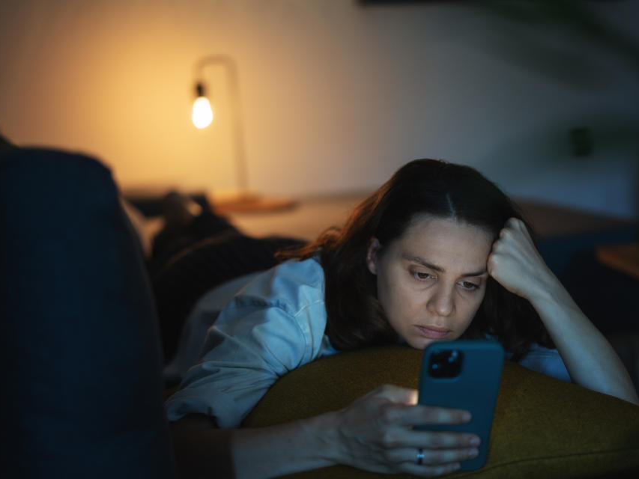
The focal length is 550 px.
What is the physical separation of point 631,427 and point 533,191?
318 cm

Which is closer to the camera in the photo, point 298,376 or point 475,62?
point 298,376

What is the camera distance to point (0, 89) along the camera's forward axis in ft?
9.78

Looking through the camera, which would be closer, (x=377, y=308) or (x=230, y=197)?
(x=377, y=308)

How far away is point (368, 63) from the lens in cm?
324

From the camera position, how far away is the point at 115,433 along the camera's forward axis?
49 centimetres

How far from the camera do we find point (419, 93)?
3325 mm

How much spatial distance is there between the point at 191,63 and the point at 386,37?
3.70ft

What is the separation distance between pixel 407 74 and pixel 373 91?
229 mm

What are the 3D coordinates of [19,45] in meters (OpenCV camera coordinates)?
(-1.59, -1.03, 2.94)

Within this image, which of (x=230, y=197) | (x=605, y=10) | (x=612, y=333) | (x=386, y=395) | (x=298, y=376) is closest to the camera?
(x=605, y=10)

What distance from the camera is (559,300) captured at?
838 mm

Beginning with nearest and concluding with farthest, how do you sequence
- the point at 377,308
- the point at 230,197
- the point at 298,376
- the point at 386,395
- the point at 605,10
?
the point at 605,10, the point at 386,395, the point at 298,376, the point at 377,308, the point at 230,197

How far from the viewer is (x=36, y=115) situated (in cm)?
305

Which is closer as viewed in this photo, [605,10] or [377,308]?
[605,10]

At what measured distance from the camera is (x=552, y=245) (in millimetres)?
1927

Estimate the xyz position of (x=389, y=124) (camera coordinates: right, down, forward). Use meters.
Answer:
(0.43, -0.70, 3.35)

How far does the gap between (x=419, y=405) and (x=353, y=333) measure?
0.31m

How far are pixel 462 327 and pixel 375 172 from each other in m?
2.60

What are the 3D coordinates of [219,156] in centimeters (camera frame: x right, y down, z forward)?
(-59, -49, 328)

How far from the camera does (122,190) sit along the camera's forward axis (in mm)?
3059

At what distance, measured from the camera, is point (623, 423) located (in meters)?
0.66

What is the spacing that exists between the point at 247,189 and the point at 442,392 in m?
2.84
